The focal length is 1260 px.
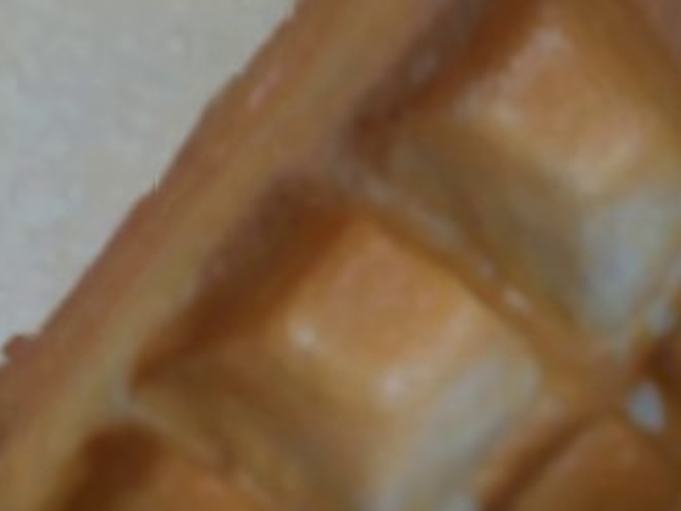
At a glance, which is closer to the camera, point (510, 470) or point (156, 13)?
point (510, 470)

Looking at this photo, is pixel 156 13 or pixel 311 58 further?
pixel 156 13

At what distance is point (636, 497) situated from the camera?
0.088m

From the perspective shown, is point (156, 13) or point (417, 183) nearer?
point (417, 183)

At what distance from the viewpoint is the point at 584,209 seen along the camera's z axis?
0.084m

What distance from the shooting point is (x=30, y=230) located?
0.121m

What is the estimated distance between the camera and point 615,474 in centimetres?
8.7

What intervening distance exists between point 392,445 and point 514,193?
0.021 meters

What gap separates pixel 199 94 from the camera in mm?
114

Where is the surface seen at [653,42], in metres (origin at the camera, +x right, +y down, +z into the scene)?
(0.019, -0.013, 0.077)

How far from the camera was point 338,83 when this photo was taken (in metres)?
0.081

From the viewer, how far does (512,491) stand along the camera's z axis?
0.089m

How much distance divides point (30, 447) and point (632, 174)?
0.156 ft

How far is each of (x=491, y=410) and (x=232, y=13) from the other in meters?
0.045

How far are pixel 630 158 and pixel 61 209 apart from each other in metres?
0.059

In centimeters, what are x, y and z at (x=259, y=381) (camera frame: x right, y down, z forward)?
(-0.6, 0.9, 9.3)

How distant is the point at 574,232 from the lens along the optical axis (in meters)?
0.084

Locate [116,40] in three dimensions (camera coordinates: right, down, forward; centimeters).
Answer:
(-2.0, -1.9, 11.4)

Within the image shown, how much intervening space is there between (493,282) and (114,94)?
1.90 inches

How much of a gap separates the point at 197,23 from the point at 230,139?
0.026 m

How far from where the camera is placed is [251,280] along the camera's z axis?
0.290 ft
